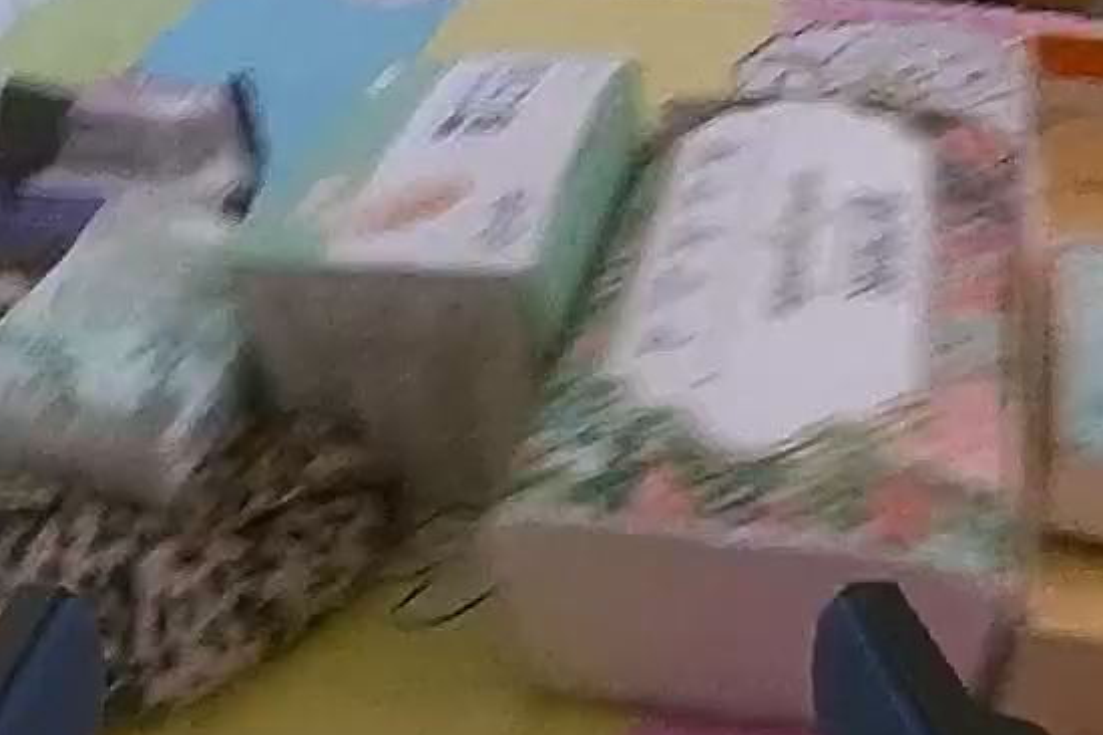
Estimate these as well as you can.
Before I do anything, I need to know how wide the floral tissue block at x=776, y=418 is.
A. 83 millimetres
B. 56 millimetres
A
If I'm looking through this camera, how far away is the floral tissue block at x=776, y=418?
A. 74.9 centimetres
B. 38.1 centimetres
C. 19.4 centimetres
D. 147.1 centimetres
C
